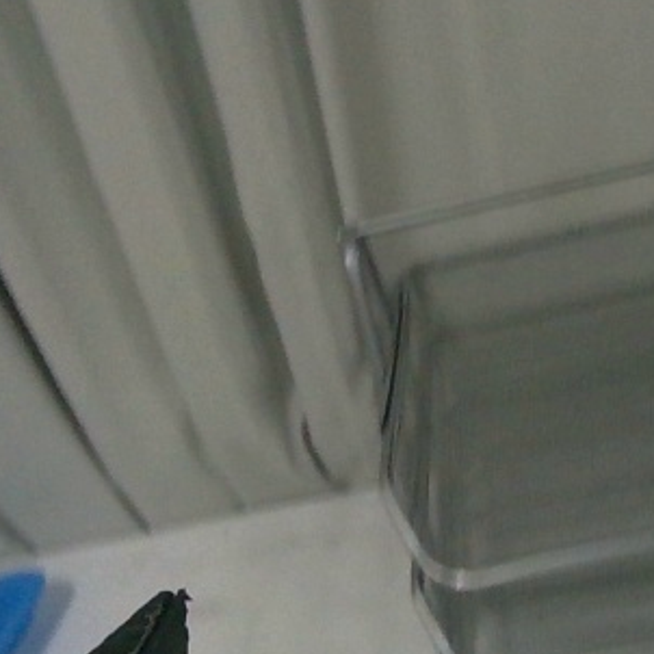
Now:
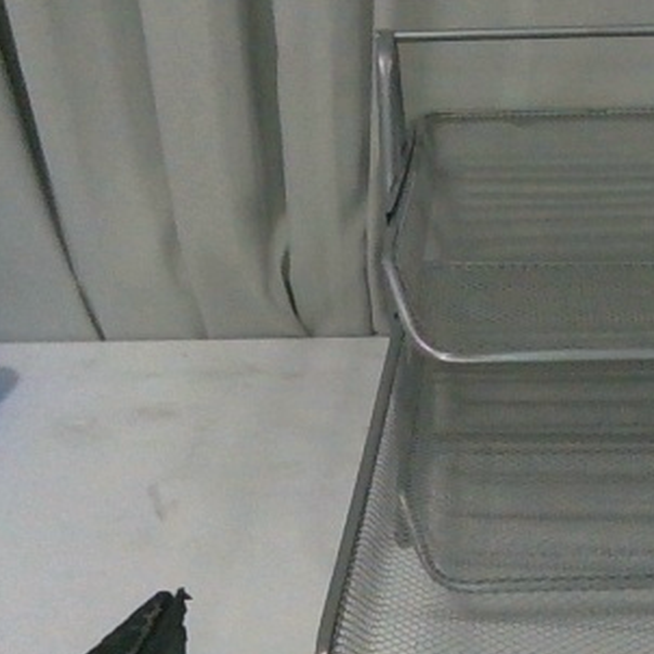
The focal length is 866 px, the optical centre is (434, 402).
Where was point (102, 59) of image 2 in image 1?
[92, 286]
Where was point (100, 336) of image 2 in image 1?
[145, 528]
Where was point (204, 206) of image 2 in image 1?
[216, 397]
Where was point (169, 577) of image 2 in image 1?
out of view
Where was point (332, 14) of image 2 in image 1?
[298, 203]
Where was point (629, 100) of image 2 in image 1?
[608, 213]
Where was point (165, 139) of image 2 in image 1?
[166, 346]
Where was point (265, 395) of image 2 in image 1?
[309, 569]
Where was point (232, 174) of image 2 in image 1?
[236, 363]
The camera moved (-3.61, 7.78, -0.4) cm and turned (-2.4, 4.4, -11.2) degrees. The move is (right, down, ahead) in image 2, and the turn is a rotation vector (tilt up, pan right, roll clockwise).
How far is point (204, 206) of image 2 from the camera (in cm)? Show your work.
Same point in image 1: (216, 397)
Lens distortion: small
With the camera's turn undone = (216, 397) rotated by (2.4, -4.4, 11.2) degrees = (152, 310)
Parallax in y = 310 − 206 = 104 px
Pixels from centre = 310 − 402 = -92 px
Depth = (focal length × move down − pixels from centre × move ahead) ÷ parallax = (866 × 7.78 − (-92) × (-0.4)) ÷ 104 = (6737.48 − 36.8) ÷ 104 = 6700.68 ÷ 104 = 64.4 cm
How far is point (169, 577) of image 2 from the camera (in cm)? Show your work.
Same point in image 1: out of view, so can't triangulate
Depth ≈ 48.1 cm
